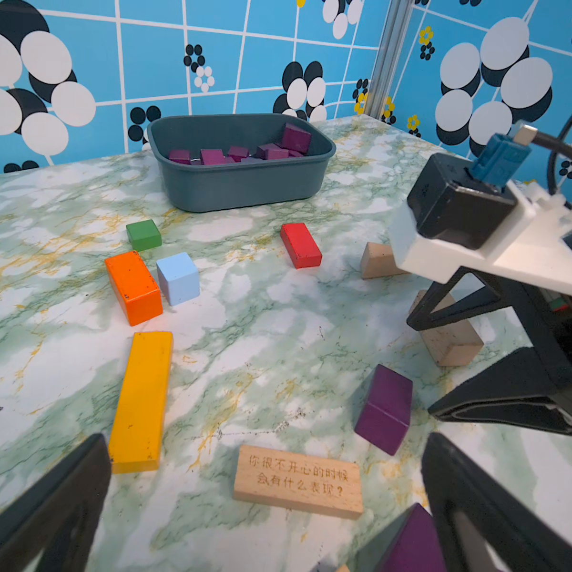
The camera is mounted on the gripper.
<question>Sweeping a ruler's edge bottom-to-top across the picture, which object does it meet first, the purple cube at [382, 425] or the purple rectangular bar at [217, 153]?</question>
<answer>the purple cube</answer>
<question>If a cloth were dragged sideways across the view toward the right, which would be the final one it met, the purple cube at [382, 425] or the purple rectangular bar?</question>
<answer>the purple cube</answer>
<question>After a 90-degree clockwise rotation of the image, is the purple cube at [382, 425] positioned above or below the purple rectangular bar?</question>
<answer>below</answer>
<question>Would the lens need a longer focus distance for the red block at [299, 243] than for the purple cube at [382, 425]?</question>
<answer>yes</answer>
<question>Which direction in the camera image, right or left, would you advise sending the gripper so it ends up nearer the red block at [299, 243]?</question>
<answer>right</answer>
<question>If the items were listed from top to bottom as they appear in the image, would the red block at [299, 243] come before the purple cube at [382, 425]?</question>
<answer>yes</answer>
